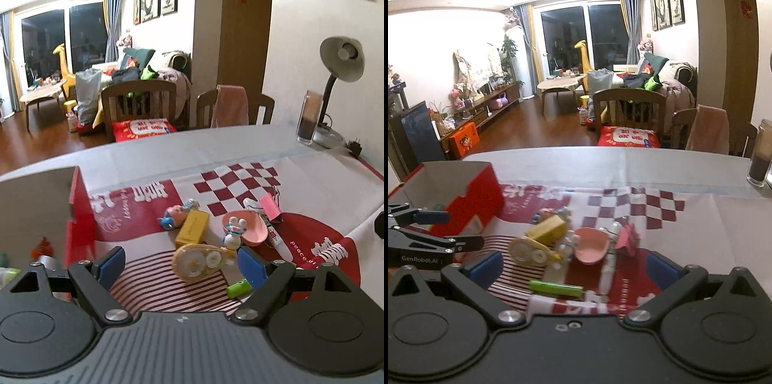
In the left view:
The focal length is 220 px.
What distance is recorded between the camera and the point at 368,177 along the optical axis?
20.91 inches

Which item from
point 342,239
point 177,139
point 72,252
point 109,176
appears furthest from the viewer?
point 177,139

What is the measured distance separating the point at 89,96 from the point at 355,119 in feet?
7.680

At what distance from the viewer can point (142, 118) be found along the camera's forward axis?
1718 millimetres

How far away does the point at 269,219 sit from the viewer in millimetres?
347

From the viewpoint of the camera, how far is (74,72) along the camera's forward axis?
11.911ft

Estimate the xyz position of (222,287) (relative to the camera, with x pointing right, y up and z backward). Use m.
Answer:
(0.042, -0.125, -0.272)

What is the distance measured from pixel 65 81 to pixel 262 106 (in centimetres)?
340.7

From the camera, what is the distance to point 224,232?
348mm

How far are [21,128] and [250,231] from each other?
3.591 metres

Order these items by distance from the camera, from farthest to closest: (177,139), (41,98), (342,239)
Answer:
(41,98) > (177,139) > (342,239)

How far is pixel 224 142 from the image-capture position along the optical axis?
60.0cm

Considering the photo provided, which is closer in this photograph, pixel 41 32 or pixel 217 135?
pixel 217 135

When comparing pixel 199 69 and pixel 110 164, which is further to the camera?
pixel 199 69

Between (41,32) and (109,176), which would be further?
(41,32)

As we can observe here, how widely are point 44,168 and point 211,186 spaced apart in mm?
412

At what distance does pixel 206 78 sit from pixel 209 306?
218.5 centimetres

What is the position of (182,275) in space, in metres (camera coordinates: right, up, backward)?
(-0.011, -0.103, -0.262)

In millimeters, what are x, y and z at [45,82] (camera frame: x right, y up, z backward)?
(-2494, 1921, -2847)

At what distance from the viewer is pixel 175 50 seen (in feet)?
6.847

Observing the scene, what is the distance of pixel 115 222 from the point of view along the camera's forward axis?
1.142ft

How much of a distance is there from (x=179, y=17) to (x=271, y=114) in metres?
1.633

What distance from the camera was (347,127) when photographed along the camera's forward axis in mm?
729
